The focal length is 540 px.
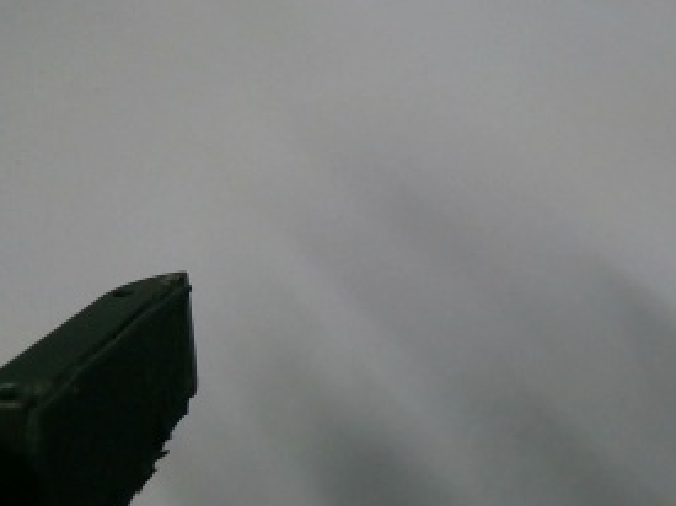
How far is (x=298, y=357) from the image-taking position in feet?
0.450

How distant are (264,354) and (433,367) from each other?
43 mm

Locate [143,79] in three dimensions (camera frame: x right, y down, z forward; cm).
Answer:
(-6.8, -6.2, 19.7)

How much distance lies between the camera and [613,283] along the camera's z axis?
0.135 metres

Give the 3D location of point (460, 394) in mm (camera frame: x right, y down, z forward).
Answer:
(30, 34, 126)

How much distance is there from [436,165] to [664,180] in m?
0.068

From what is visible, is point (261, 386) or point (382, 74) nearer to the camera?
point (261, 386)

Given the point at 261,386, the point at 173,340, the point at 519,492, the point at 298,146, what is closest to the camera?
the point at 173,340

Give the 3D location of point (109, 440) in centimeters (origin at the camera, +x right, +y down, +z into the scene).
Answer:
(-2.8, 2.3, 7.0)

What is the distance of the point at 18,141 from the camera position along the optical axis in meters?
0.189

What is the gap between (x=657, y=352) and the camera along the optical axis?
4.88 inches

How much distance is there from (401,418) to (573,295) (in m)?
0.055

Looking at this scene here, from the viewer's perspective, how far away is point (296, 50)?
0.645ft

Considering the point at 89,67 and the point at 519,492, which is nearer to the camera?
the point at 519,492

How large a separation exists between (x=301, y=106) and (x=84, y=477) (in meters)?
0.139

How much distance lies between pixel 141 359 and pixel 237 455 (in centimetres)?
6.0

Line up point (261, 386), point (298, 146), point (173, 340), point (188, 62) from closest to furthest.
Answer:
point (173, 340)
point (261, 386)
point (298, 146)
point (188, 62)

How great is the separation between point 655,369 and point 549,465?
0.036 meters

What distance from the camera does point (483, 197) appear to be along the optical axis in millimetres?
154

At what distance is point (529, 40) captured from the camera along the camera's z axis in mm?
186

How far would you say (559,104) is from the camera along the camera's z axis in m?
0.169

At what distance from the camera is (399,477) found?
0.119 m
